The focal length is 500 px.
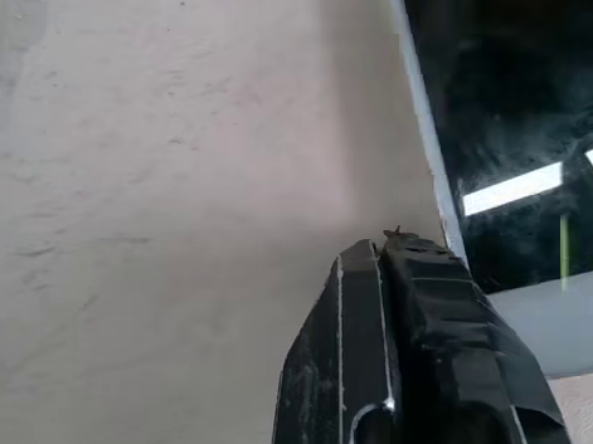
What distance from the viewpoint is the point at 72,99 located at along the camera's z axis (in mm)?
125

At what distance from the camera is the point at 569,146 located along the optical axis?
89 millimetres

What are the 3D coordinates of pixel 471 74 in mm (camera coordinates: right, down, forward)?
(37, -31, 101)

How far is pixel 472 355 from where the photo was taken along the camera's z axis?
60 mm

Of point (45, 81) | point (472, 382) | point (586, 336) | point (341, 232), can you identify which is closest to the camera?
point (472, 382)

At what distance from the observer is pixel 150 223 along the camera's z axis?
11.2 centimetres

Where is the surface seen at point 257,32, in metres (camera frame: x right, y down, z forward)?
(-0.009, -0.046, 0.121)

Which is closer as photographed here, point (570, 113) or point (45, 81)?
point (570, 113)

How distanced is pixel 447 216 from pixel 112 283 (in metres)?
0.072

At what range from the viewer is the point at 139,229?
0.112 metres

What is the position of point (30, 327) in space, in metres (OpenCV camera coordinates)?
(-0.056, 0.022, 0.109)

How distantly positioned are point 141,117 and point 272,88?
0.032 m

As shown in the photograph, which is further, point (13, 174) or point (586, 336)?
point (13, 174)

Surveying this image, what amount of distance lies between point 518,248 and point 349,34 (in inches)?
2.44

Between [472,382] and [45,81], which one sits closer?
[472,382]

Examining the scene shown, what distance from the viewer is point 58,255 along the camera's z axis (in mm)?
113

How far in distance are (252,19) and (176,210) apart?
51mm

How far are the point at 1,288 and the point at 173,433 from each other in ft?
0.168

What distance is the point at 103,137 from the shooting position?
121 millimetres

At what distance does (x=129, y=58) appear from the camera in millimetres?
126

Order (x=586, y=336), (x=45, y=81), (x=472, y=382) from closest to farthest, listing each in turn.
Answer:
(x=472, y=382) → (x=586, y=336) → (x=45, y=81)

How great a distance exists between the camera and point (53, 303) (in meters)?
0.110

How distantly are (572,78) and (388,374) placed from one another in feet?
0.237
